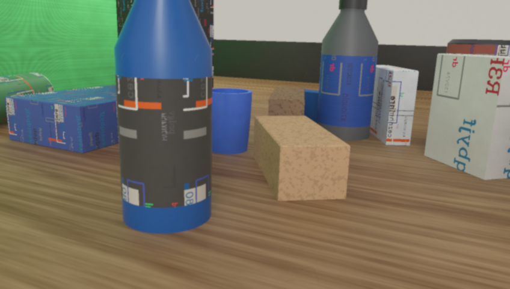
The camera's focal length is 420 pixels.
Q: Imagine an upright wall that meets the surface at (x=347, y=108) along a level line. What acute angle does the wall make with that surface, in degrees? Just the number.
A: 0
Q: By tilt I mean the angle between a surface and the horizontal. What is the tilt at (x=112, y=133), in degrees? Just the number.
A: 90
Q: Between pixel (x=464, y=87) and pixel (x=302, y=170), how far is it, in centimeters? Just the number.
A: 17.4
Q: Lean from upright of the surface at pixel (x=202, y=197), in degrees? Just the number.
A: 1
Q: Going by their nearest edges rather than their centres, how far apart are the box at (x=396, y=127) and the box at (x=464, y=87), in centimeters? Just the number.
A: 3.8
